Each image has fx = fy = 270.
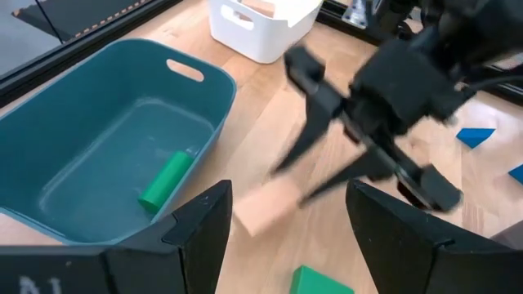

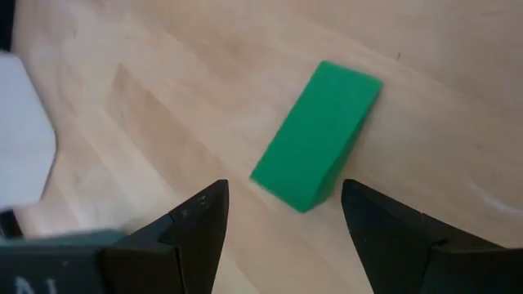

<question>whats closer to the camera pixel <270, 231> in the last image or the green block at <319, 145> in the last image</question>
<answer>The green block at <319, 145> in the last image is nearer the lens.</answer>
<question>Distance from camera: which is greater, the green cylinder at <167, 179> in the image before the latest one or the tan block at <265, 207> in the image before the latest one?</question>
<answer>The green cylinder sits farther back.</answer>
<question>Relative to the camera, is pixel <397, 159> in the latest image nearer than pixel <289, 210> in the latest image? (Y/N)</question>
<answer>Y.</answer>
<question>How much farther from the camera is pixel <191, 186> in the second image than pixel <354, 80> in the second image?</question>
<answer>By about 7.1 cm.</answer>
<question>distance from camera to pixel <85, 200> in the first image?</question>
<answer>Close to 25.2 cm.</answer>
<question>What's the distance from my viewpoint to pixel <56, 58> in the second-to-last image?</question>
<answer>Around 32.7 cm.</answer>
